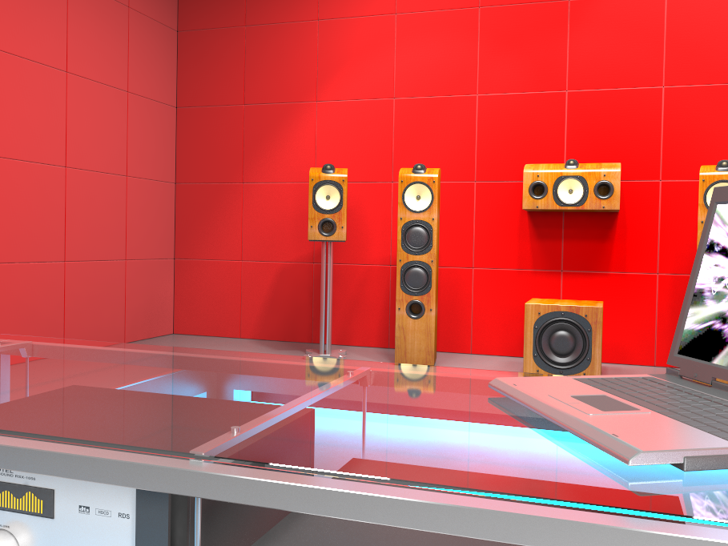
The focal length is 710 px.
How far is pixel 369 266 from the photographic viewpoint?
4.30 m

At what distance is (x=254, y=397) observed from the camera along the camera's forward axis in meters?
0.89

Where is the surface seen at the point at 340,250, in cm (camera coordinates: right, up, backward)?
(-14, 14, -436)

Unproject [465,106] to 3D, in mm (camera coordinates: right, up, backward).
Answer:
(588, 966, -4076)

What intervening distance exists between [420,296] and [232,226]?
1.54m

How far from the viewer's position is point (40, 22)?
358cm

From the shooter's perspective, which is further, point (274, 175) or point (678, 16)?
point (274, 175)

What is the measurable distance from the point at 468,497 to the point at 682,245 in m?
3.53

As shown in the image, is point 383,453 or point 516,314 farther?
point 516,314

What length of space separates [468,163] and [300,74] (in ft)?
3.97

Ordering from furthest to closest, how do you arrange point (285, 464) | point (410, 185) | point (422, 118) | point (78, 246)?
point (422, 118) → point (78, 246) → point (410, 185) → point (285, 464)

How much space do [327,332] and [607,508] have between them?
3.35 meters

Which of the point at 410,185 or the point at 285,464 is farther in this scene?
the point at 410,185

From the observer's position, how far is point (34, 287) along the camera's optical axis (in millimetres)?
3611

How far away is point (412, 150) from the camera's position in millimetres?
4190

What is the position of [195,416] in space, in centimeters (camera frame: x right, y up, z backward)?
(-19, -16, -79)

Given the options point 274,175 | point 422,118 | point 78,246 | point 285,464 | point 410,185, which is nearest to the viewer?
point 285,464

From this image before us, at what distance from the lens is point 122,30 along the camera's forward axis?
4.16 meters

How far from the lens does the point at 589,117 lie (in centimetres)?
386

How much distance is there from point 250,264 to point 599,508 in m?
4.14

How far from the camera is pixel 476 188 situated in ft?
13.4

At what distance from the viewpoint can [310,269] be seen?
4428 millimetres

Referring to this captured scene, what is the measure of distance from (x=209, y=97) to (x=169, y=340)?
1585mm
